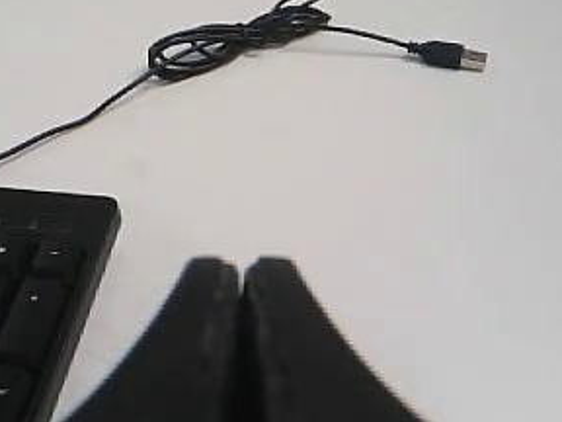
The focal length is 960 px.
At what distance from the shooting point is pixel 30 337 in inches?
11.80

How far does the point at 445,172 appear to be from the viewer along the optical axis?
0.41 metres

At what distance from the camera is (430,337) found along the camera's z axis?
0.34m

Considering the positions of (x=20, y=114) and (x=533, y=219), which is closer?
(x=533, y=219)

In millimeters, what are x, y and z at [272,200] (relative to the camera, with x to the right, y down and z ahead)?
(-4, -4, 389)

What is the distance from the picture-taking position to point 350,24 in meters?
0.50

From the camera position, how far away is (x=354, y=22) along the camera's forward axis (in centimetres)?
50.5

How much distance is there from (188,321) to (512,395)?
9.43 inches

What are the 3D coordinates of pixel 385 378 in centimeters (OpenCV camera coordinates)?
(3.3, 5.3, 32.1)

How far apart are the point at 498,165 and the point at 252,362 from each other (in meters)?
0.33

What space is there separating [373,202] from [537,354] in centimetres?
9.0

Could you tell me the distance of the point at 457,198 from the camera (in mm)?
393

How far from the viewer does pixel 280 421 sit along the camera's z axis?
3.20 inches

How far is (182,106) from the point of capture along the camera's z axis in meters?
0.44

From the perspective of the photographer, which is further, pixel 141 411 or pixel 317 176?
pixel 317 176

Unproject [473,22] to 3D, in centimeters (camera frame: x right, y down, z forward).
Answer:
(10.1, -9.9, 50.6)

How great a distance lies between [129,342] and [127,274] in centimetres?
3.3

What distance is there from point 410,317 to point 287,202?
74mm

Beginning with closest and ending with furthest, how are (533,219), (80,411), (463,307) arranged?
(80,411) → (463,307) → (533,219)

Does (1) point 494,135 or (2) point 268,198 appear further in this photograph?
(1) point 494,135

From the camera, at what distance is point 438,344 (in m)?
0.33

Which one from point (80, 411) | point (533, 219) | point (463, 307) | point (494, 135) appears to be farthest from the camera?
point (494, 135)
